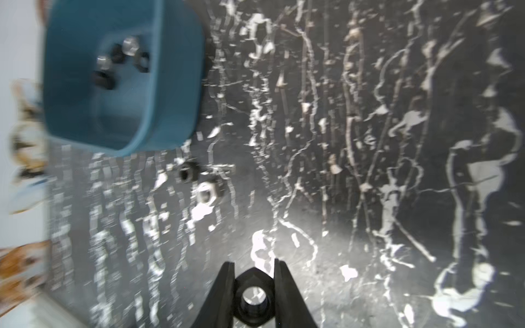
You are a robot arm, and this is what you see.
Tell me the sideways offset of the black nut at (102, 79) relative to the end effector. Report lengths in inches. Around 8.8in to the left.
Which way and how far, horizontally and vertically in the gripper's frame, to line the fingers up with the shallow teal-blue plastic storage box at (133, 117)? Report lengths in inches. It's 6.8in to the left and 1.2in up.
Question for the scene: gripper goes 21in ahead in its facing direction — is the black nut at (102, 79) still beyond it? No.
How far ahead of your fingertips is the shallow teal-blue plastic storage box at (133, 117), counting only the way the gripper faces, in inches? 7.7in ahead.
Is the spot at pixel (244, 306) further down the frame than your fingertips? Yes.
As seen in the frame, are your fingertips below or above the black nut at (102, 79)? The fingertips appear below the black nut at (102, 79) in the frame.
